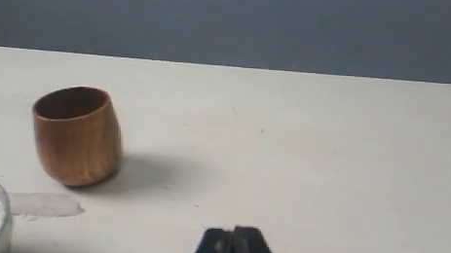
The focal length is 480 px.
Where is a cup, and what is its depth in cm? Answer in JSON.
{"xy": [78, 135], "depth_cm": 40.8}
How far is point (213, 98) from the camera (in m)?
0.610
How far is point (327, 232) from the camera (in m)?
0.399
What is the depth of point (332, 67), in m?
0.858
